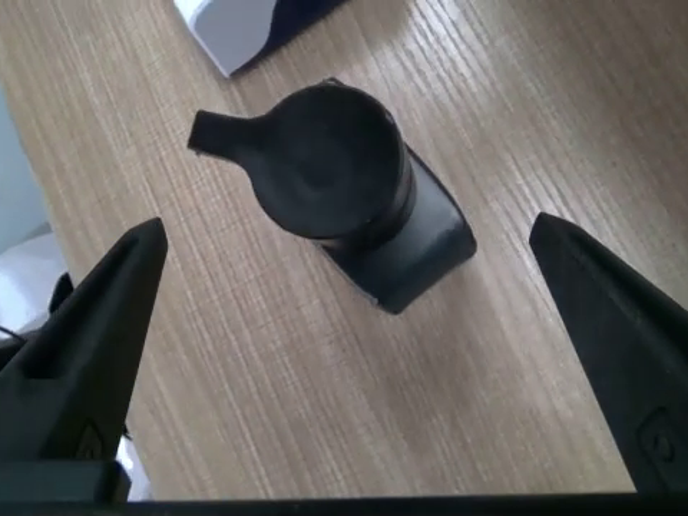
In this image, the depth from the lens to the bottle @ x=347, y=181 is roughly 0.097 meters.
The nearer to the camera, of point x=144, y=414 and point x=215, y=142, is point x=215, y=142.
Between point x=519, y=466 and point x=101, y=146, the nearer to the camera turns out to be point x=519, y=466.
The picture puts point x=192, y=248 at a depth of 0.238 meters.
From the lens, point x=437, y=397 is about 0.214 meters away.
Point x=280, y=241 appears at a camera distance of 0.231 meters.
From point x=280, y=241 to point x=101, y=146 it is 0.114 meters.
